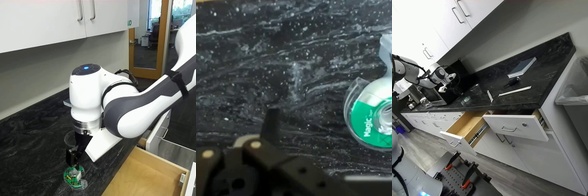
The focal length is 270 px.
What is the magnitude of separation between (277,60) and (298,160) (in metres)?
0.124

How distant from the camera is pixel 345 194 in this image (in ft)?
0.258

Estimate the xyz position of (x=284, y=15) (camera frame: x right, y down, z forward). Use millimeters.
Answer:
(-7, -61, 194)

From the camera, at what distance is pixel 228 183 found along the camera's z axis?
0.375 ft

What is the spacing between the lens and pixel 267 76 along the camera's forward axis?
8.53 inches

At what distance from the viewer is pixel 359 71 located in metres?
0.218

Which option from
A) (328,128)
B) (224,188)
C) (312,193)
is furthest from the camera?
(328,128)

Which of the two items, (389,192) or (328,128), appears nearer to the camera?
(389,192)

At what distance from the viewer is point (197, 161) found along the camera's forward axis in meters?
0.105

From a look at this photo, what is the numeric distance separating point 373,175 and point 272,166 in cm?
21.5

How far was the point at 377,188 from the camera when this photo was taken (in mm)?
92

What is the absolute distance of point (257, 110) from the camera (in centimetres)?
23.1

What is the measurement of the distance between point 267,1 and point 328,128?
0.399 ft

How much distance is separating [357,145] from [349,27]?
11.6 cm

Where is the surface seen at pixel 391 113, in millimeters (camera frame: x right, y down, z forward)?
(79, 13, 217)

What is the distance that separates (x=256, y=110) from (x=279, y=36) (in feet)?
0.224

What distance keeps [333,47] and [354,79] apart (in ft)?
0.111

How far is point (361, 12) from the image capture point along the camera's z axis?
0.641 feet

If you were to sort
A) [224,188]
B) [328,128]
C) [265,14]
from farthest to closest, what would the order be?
[328,128] → [265,14] → [224,188]

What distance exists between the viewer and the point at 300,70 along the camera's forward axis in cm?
21.5

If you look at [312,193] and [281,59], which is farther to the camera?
[281,59]

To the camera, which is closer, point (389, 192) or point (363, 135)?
point (389, 192)

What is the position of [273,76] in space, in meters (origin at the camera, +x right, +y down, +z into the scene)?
(-0.016, -0.017, 0.217)
